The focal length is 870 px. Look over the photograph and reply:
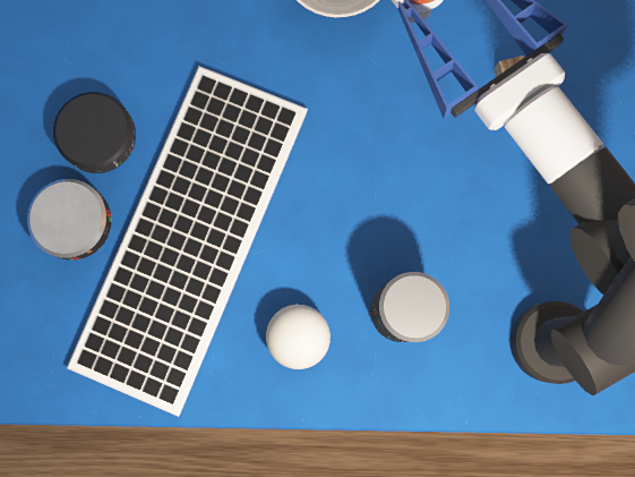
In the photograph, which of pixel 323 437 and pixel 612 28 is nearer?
pixel 612 28

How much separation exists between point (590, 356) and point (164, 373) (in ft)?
1.409

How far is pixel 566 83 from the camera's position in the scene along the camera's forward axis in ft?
3.192

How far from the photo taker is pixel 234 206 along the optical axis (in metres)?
0.934

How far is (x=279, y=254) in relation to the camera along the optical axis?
37.24 inches

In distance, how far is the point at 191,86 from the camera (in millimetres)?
952

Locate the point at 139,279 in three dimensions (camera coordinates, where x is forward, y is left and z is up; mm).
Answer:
(924, 190, -44)

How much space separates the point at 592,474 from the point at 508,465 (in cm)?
14.9

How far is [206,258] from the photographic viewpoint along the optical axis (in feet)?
3.042

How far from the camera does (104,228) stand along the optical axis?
36.07 inches

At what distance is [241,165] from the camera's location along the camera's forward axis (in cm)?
94.0

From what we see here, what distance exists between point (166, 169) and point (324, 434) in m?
0.801

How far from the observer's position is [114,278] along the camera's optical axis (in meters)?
0.923

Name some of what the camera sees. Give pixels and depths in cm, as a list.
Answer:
- ball (298, 337): 86.9 cm
- keyboard (187, 240): 93.2 cm
- can (410, 308): 81.9 cm

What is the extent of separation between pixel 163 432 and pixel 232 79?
0.847 meters

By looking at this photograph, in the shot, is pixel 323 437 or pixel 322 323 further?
pixel 323 437

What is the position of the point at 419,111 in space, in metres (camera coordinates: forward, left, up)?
(0.967, -0.112, 0.140)

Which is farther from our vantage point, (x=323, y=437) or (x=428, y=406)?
(x=323, y=437)
